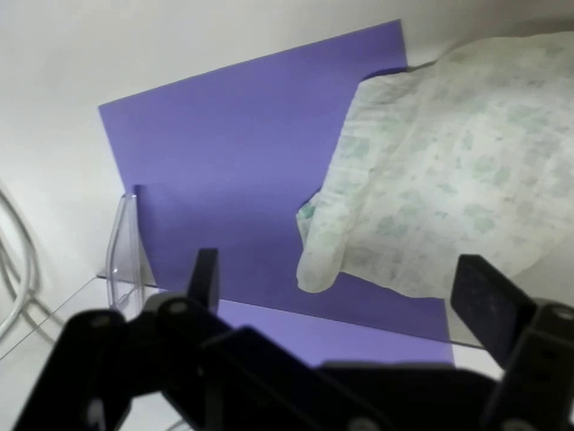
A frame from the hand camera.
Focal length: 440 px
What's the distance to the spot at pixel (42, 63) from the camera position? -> The spot at pixel (42, 63) appears at a camera distance of 0.38 metres.
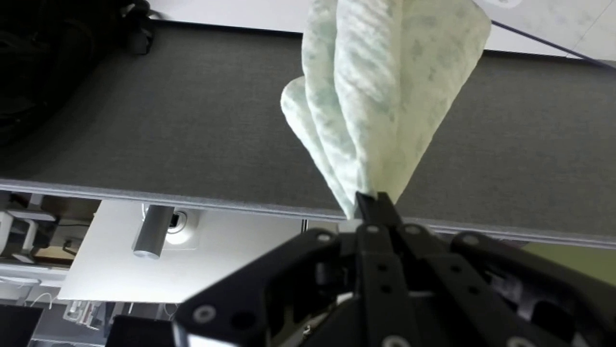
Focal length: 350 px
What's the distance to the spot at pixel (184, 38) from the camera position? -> The spot at pixel (184, 38) appears at a camera distance of 0.78 metres.
